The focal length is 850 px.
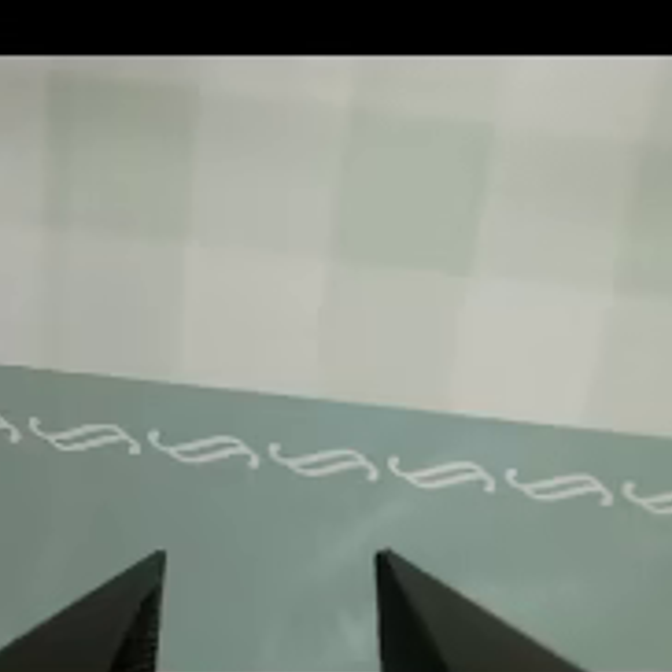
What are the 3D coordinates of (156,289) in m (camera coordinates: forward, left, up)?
(0.252, 0.054, 0.014)

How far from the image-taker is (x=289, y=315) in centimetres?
25.7

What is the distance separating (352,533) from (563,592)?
0.073 metres

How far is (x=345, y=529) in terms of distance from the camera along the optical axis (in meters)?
0.271

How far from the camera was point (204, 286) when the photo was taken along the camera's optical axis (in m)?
0.253

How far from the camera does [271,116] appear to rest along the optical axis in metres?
0.246

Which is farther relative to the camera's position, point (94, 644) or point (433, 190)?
point (433, 190)

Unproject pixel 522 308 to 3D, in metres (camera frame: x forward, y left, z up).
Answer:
(0.263, -0.056, 0.008)

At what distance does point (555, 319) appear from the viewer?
0.265 metres

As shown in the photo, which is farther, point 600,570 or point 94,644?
point 600,570

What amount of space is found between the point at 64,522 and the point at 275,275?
10.3cm

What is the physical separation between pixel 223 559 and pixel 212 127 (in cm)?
13.4

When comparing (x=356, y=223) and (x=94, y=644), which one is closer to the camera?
(x=94, y=644)

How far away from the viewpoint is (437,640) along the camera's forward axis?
0.484 ft

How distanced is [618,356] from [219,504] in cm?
13.2

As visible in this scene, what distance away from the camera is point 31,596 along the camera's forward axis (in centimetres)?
26.3

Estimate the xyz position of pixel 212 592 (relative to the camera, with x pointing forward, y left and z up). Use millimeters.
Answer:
(271, 41, -85)

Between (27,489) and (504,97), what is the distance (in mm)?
184

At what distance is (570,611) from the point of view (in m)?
0.281

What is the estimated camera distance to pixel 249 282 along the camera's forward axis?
0.254 meters

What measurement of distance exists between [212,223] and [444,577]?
0.448 ft
